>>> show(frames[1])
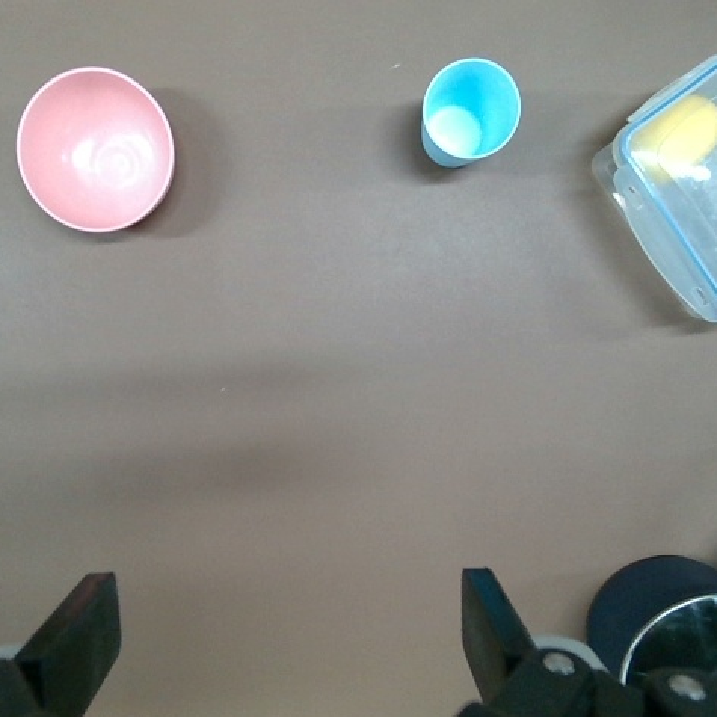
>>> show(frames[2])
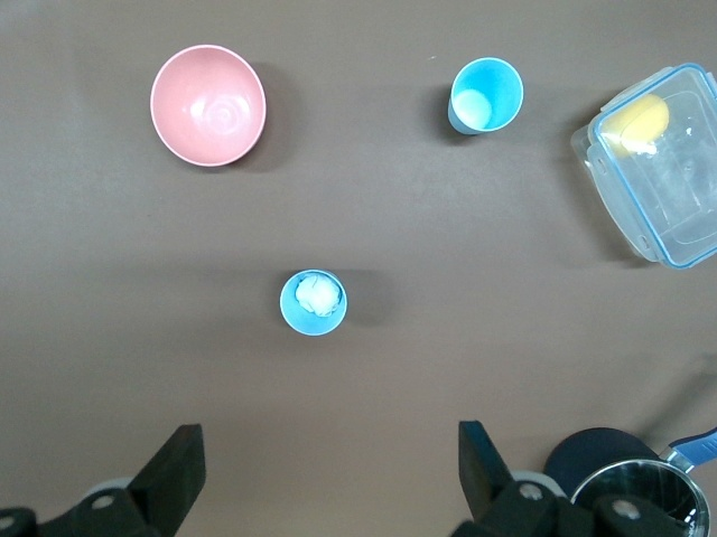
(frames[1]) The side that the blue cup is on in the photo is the right.
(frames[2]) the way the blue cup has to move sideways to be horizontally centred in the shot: left.
